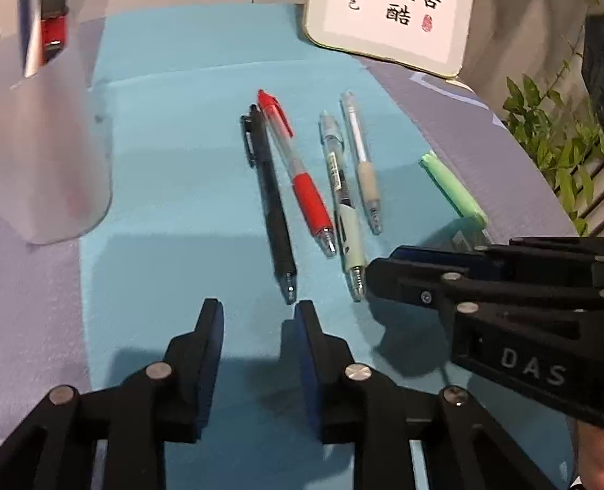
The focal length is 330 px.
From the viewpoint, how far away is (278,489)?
0.352ft

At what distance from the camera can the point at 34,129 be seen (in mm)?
85

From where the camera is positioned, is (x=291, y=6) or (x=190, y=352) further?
(x=291, y=6)

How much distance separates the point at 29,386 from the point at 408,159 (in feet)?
0.886

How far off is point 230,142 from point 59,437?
0.615ft

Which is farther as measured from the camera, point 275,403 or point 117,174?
point 117,174

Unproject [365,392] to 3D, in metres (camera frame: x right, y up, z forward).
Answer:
(0.017, -0.037, 0.076)

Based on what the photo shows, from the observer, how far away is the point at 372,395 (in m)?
0.075

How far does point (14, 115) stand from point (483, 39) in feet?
3.303

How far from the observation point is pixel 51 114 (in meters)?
0.089

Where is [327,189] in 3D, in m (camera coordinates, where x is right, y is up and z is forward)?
(0.016, 0.033, 0.194)

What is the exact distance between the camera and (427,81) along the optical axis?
1.002ft

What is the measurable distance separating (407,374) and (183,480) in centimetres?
11.1

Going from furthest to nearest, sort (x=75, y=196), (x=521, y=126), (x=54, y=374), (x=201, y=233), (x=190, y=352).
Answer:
(x=521, y=126) > (x=201, y=233) > (x=75, y=196) > (x=54, y=374) > (x=190, y=352)

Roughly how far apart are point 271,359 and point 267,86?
203 millimetres

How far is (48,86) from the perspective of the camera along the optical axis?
0.262 ft

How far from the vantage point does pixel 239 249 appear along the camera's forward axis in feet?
0.530

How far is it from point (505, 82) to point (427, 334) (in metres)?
0.807

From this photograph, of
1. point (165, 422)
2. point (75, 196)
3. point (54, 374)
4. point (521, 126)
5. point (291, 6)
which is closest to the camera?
point (165, 422)

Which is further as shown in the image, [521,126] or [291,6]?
[521,126]

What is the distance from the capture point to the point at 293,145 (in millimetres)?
204

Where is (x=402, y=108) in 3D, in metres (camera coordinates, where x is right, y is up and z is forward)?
(0.092, 0.119, 0.262)

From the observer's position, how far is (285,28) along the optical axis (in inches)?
12.05
